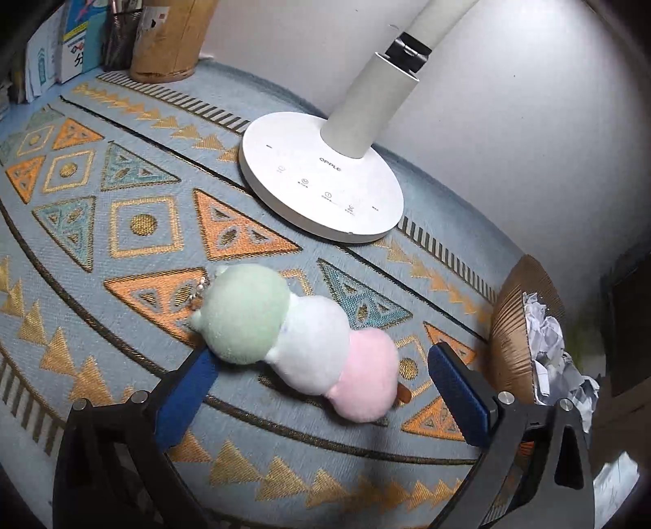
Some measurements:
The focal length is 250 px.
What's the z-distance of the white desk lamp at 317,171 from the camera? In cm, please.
Roughly 18.7 cm
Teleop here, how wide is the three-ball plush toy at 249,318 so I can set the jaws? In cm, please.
Roughly 4.3 cm
